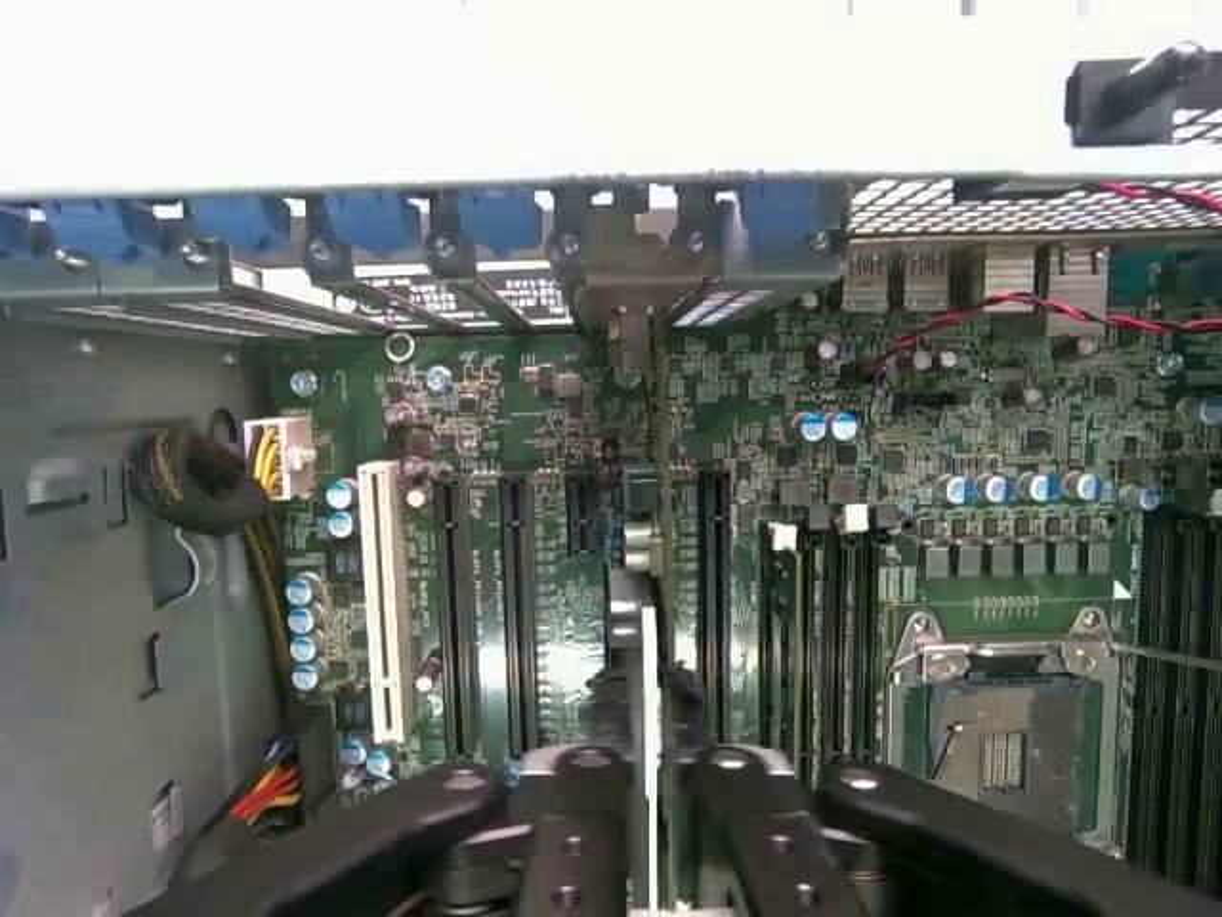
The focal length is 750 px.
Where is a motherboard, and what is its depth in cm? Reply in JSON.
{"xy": [902, 583], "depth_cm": 24.0}
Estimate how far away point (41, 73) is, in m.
0.080
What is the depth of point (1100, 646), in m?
0.241
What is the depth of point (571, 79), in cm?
8.1
